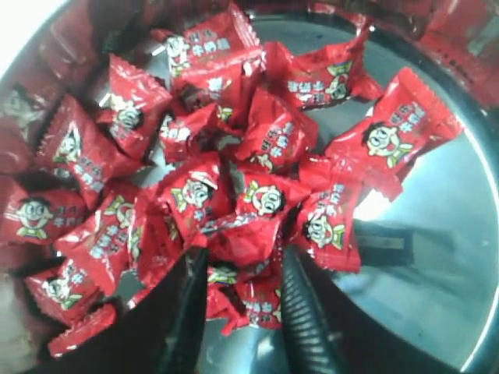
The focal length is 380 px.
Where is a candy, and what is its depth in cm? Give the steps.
Location: (37, 217)
Endpoints: (40, 243), (43, 192)
Span in pixels = √((43 - 40)² + (243 - 192)²) = 51 px
Real span ≈ 2.0 cm
Distance from the camera = focal length × real span / span in pixels = 380 × 2.0 / 51 = 14.9 cm
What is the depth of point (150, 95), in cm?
14.1
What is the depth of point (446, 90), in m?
0.144
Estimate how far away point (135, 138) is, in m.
0.148
